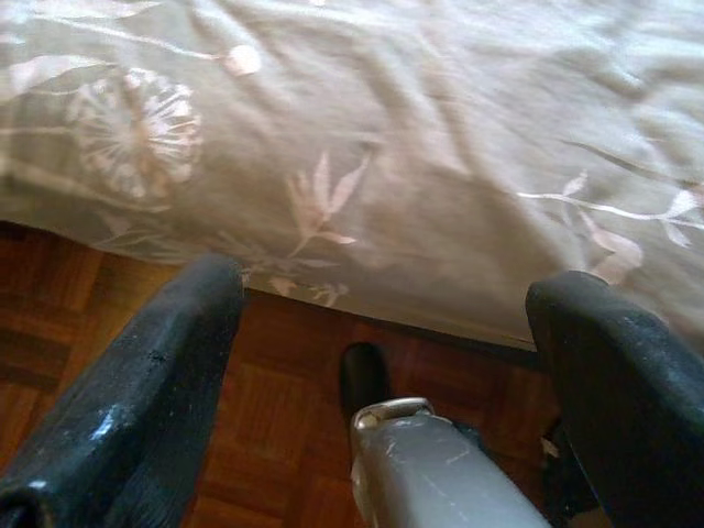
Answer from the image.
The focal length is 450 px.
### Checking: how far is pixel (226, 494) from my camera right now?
68.0cm

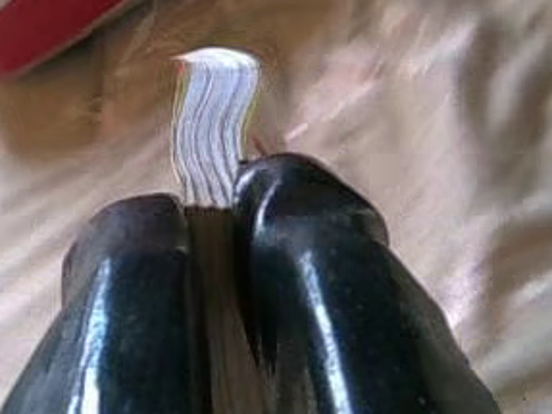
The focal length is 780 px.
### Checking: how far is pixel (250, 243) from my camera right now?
8.6cm

